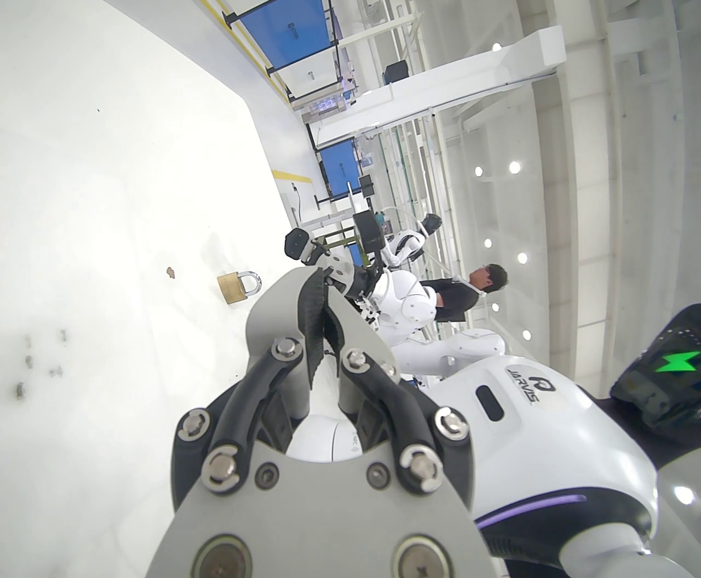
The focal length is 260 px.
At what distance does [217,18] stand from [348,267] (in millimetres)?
3556

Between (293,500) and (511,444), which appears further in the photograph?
(511,444)

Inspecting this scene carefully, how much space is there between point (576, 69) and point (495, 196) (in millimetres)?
2207

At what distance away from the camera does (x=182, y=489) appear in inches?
2.37

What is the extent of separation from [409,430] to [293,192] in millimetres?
3789

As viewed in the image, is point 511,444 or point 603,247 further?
point 603,247

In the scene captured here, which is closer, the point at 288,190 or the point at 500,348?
the point at 500,348

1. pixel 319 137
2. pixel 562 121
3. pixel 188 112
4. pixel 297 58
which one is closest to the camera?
pixel 188 112

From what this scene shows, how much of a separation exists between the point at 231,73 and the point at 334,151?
2608 mm

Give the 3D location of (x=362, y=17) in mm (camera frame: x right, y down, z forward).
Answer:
(539, -4842, 4286)

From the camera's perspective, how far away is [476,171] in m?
4.891

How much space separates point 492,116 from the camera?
4.111m

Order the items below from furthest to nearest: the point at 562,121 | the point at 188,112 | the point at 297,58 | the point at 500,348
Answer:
the point at 297,58, the point at 562,121, the point at 500,348, the point at 188,112

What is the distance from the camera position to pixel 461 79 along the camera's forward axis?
3472 mm

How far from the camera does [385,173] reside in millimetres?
5768

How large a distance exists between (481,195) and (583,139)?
2.228 meters

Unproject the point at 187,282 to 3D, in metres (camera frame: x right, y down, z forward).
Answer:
(-0.186, -0.012, 0.333)

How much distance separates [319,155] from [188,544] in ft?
18.884

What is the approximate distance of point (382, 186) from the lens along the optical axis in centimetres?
586.5

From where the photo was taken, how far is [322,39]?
3.453 m

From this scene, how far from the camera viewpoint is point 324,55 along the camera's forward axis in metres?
3.828

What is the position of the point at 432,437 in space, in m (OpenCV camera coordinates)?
(0.028, 0.041, 0.072)

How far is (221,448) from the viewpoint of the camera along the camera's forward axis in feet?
0.205
